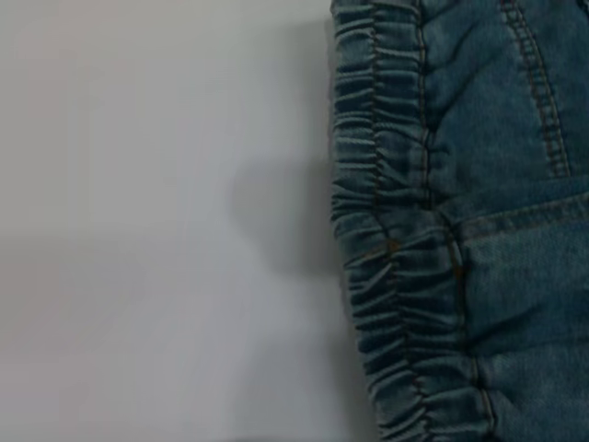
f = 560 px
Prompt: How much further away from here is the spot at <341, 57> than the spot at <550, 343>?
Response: 1.4 in

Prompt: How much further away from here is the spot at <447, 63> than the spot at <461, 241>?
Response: 1.6 in

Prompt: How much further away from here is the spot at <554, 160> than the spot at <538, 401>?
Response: 1.4 in

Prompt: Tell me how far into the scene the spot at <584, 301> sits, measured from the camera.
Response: 9.1 in

